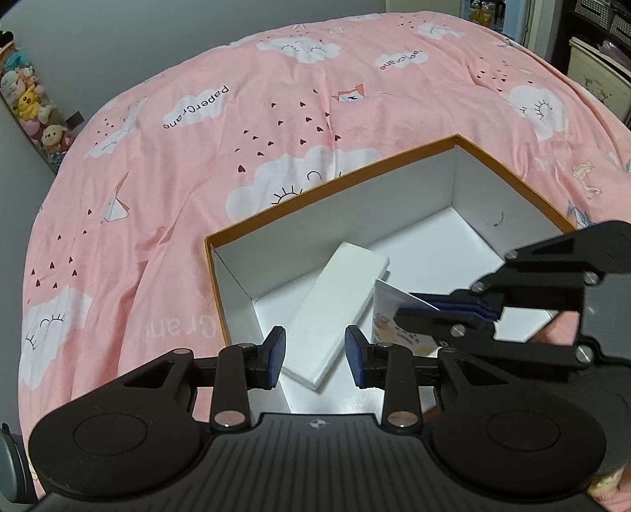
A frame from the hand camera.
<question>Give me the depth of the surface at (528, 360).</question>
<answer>Around 3.5 in.</answer>
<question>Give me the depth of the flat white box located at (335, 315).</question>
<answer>Around 11.3 in.</answer>
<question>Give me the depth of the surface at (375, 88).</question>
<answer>Around 21.0 in.</answer>
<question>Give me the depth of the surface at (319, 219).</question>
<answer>Around 11.8 in.</answer>
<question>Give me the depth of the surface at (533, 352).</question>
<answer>Around 3.5 in.</answer>
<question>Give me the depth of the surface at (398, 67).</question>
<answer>Around 23.4 in.</answer>
